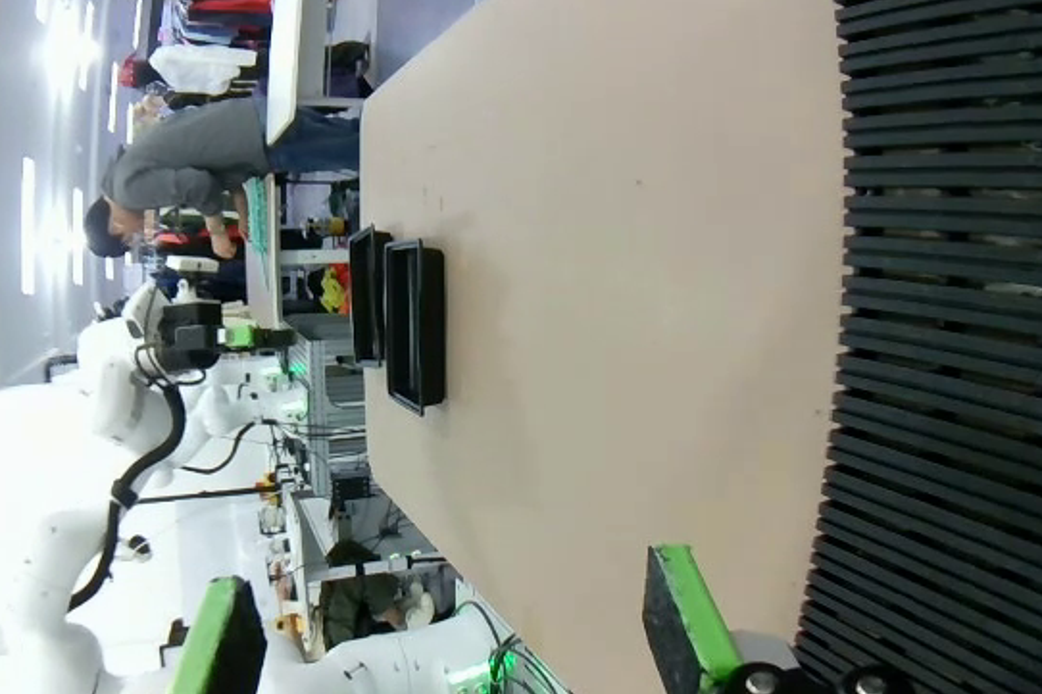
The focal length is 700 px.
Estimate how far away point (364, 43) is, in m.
4.25
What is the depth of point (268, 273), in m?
2.51
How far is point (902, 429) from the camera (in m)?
0.23
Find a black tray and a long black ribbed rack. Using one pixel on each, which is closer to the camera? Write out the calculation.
Black tray: at (412, 264), depth ~ 73.5 cm
Long black ribbed rack: at (954, 562), depth ~ 20.9 cm
Comparison: 20.9 < 73.5
Answer: long black ribbed rack
